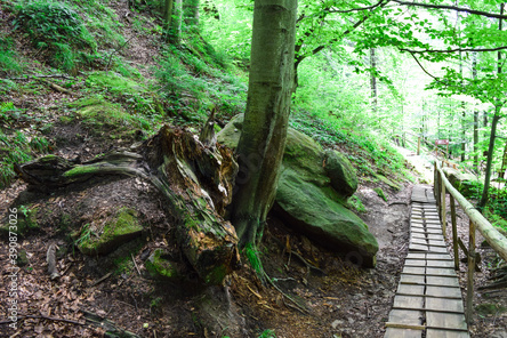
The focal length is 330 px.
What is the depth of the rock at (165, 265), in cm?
290.8
